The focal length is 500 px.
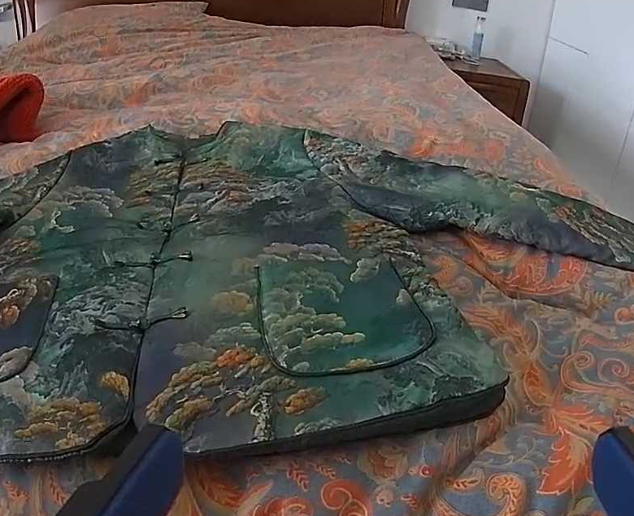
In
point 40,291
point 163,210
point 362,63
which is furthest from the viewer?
point 362,63

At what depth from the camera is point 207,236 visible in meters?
0.526

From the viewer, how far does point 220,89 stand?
1.159 metres

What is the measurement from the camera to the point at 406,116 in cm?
93.1

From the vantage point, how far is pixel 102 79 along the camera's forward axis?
1.239 m

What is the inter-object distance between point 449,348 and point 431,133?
0.536 m

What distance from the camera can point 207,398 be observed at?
13.81 inches

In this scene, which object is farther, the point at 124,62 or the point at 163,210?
the point at 124,62

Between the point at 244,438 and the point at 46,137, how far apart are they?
0.755m

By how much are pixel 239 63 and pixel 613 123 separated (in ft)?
4.888

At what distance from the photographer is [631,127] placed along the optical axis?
1.643 m

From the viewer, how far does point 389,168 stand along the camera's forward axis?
694 mm

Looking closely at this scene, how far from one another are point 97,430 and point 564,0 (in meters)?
2.561

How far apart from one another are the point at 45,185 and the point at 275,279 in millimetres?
407

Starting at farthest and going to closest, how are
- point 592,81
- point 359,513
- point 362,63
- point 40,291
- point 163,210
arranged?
point 592,81
point 362,63
point 163,210
point 40,291
point 359,513

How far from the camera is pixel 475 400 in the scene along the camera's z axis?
35.8 cm

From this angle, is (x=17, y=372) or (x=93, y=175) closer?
(x=17, y=372)

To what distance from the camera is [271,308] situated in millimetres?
429

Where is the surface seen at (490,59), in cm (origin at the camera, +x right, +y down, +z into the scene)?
(82.2, -98.2, 222.4)

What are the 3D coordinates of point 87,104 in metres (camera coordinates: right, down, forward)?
(-0.541, -0.354, 1.046)

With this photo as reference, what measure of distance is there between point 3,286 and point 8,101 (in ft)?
2.030

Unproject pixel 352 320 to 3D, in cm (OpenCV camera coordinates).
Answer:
(3.0, 5.2, 42.2)

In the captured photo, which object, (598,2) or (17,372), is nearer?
(17,372)
